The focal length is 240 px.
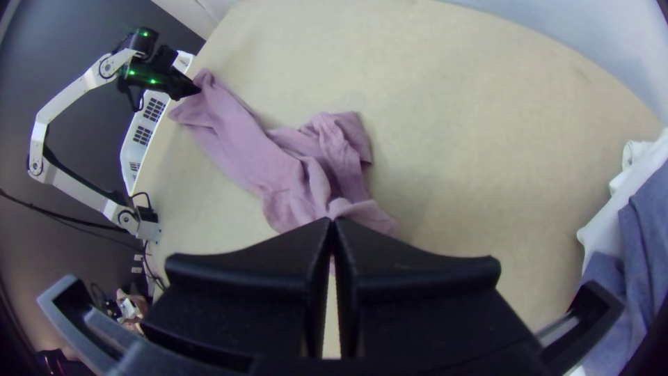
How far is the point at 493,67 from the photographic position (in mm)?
239

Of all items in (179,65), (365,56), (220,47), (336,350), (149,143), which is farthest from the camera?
(179,65)

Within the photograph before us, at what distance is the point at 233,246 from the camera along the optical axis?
33.4 cm

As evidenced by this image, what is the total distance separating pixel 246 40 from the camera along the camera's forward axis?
19.42 inches

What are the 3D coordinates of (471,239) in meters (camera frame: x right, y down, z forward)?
(0.140, 0.081, 0.206)

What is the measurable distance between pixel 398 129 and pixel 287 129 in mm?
145

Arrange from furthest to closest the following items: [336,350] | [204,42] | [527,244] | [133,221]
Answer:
1. [204,42]
2. [133,221]
3. [336,350]
4. [527,244]

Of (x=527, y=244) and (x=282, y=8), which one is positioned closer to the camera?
(x=527, y=244)

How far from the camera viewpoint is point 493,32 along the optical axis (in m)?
0.248

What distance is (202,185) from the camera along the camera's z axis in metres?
0.407

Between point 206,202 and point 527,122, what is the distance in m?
0.506

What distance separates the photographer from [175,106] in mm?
577

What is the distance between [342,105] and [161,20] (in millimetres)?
1601

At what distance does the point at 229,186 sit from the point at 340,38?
1.002ft

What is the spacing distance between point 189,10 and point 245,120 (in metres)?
1.121

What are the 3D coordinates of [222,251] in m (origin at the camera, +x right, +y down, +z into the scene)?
(-0.184, 0.150, 0.342)

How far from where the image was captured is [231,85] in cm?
45.5

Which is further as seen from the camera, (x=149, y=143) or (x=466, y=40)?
(x=149, y=143)

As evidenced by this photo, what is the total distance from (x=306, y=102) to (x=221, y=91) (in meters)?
0.225

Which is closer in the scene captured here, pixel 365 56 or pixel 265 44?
pixel 365 56

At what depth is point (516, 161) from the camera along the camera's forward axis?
20.4cm

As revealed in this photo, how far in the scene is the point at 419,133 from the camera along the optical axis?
26.3 cm

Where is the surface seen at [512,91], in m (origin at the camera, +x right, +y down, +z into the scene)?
(0.215, -0.083, 0.222)
